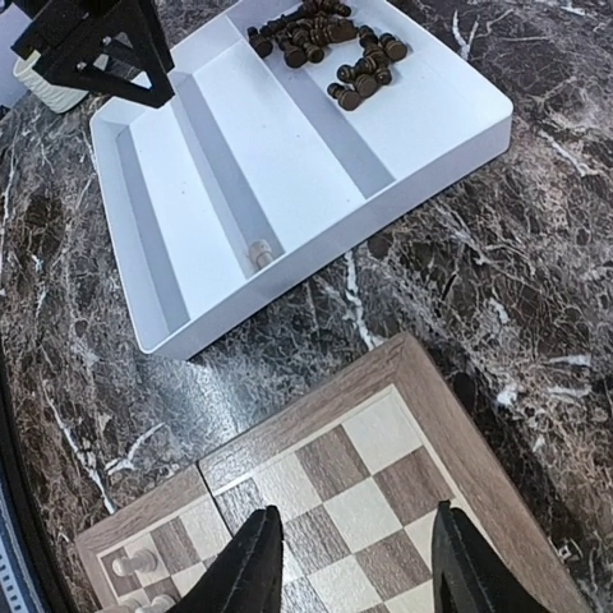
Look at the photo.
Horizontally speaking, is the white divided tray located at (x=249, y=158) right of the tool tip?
nope
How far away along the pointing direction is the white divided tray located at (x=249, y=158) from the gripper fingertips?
259 millimeters
